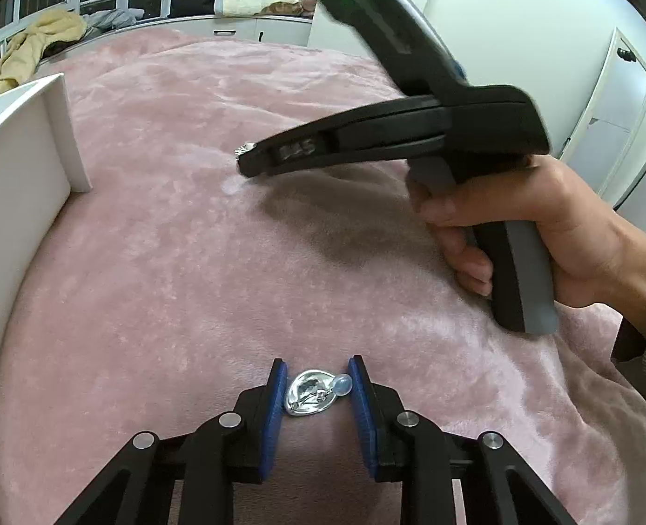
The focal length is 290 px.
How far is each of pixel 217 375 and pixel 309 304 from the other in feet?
0.173

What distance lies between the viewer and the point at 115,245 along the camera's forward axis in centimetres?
13.2

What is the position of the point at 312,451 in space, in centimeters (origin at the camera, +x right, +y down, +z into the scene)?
(-0.4, 7.2, 9.3)

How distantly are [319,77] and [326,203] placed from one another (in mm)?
285

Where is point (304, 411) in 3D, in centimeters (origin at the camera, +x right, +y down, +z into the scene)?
(-0.7, 5.7, 10.0)

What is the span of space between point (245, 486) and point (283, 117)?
28.2cm

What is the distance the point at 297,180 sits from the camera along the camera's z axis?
0.187m

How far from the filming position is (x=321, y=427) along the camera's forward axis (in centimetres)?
9.9

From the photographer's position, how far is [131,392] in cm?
9.1

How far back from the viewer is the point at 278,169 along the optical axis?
4.55 inches

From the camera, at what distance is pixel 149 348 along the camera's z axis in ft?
0.343

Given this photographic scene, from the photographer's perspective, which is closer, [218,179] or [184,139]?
[218,179]

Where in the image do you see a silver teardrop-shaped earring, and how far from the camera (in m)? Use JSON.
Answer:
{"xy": [310, 393], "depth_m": 0.104}

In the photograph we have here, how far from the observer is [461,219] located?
113 mm

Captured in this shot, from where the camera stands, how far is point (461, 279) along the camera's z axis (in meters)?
0.148

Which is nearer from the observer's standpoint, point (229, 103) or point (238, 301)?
point (238, 301)

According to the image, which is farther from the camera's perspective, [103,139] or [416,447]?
[103,139]

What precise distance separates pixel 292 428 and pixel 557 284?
0.480ft
